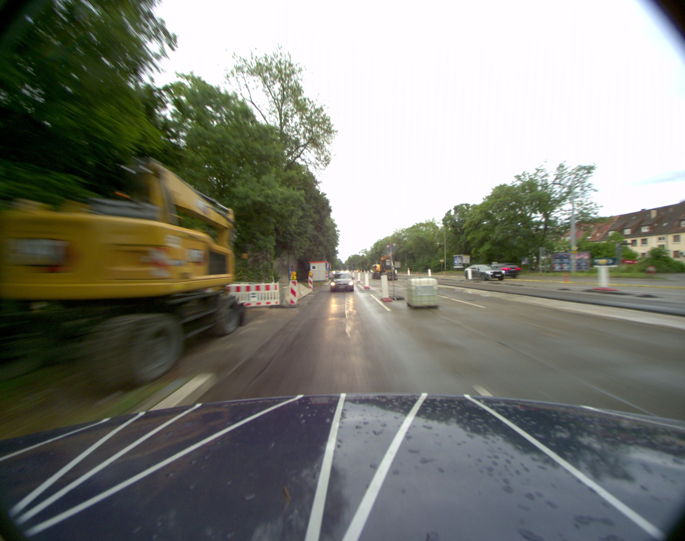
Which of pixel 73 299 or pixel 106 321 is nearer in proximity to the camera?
pixel 73 299

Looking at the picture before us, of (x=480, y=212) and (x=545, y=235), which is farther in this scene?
(x=480, y=212)

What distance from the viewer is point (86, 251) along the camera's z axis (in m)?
3.30

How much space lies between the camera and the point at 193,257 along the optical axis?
459 centimetres

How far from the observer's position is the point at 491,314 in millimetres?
8445

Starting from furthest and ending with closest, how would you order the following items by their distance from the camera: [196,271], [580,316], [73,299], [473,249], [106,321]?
[473,249], [580,316], [196,271], [106,321], [73,299]

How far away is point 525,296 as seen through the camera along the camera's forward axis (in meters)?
12.6

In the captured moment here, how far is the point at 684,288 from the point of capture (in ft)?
44.7

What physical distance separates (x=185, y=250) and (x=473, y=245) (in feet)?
155

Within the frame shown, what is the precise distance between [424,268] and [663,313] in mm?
64075

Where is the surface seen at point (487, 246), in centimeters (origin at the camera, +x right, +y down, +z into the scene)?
(2339, -430, 3909)

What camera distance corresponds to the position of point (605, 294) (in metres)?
12.1

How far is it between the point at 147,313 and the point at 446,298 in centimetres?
1269

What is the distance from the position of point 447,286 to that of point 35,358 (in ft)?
73.9

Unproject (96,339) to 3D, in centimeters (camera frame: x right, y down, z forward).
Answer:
(-360, 96, 350)

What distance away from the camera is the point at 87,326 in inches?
137

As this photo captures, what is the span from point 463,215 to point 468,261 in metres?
9.30

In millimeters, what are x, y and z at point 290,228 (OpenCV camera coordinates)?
(-3979, -3307, 17810)

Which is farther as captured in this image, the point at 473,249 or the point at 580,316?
the point at 473,249

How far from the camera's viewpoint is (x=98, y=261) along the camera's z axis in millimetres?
3368

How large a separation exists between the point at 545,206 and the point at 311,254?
34.6 metres

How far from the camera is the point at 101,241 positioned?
3369 millimetres

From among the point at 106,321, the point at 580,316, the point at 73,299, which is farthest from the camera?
the point at 580,316
